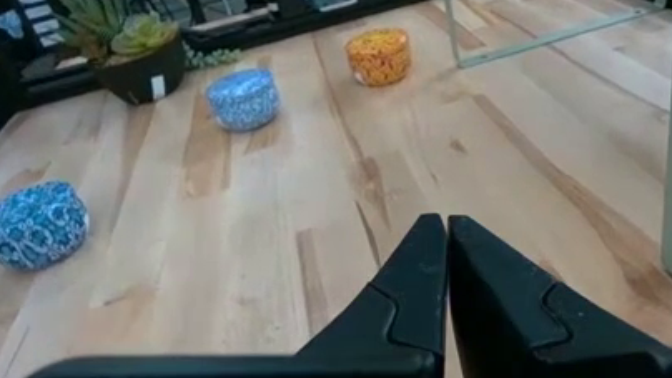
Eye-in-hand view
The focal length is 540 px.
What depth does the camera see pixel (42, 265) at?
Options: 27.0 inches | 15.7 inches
15.7 inches

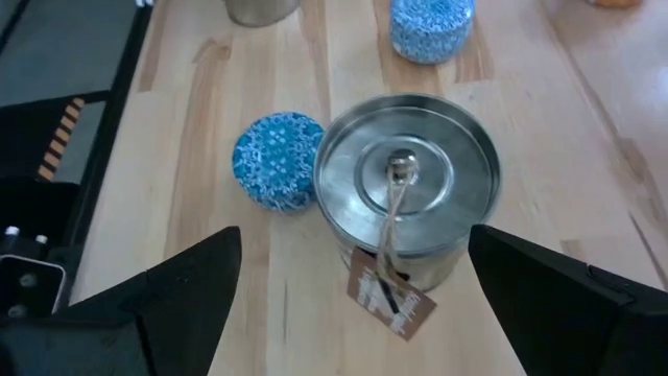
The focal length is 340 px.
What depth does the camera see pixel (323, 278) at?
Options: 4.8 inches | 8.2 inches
8.2 inches

